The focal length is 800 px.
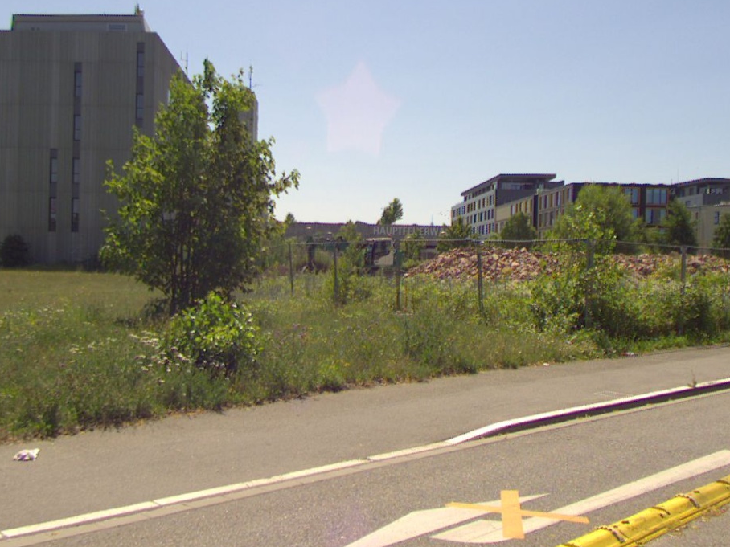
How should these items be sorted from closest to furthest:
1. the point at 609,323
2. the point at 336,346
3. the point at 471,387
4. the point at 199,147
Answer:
the point at 471,387
the point at 336,346
the point at 609,323
the point at 199,147

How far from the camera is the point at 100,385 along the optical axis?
7.70 metres

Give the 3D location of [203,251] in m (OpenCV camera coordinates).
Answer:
(-3.31, -0.43, 16.05)

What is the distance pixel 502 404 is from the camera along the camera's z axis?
8721mm

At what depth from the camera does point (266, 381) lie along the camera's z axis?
868 cm

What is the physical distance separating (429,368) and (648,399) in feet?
8.50

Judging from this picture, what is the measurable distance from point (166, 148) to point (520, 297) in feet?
27.4

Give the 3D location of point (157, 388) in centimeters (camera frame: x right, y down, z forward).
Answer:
(-207, 110, 779)

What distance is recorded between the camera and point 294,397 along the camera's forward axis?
8628 mm

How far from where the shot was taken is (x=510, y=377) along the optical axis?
35.3 ft

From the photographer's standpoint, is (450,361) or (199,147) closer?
(450,361)

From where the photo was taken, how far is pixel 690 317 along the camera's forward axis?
1696cm

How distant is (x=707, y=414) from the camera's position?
8.94 m

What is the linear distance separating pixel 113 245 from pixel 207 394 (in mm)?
8697

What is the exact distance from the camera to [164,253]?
15.7 metres

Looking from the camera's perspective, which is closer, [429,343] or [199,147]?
[429,343]

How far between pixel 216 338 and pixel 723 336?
12651mm

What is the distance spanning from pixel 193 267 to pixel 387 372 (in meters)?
7.27

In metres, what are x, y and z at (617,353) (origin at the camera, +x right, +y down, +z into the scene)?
(4.23, 1.30, 13.95)

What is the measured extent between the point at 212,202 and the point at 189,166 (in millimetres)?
859

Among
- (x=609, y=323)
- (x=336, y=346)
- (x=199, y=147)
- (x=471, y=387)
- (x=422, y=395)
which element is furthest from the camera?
(x=199, y=147)

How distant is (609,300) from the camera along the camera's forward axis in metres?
15.1

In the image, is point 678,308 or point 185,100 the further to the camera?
point 678,308
